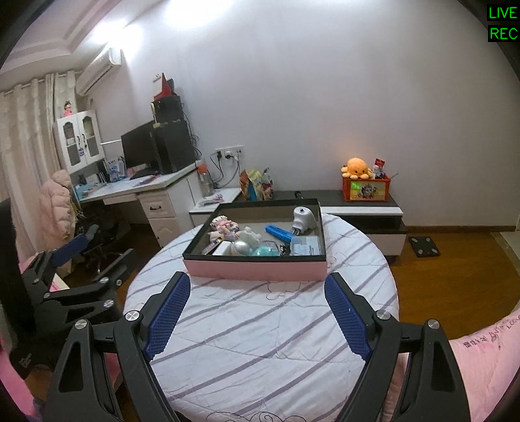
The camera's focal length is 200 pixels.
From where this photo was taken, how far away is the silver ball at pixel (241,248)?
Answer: 40 centimetres
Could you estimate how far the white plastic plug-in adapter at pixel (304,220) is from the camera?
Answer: 46 centimetres
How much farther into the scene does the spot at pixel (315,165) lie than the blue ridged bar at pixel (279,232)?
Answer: 93 centimetres
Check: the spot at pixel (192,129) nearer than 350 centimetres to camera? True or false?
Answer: True
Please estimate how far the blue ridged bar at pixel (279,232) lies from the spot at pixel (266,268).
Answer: 14 centimetres
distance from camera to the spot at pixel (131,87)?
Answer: 137 centimetres
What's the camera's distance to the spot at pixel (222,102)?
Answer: 132 centimetres
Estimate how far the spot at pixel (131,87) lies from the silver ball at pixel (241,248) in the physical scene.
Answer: 211 centimetres
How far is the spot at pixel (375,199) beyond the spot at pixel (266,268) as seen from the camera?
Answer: 82 centimetres
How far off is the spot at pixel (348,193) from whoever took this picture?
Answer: 122 centimetres
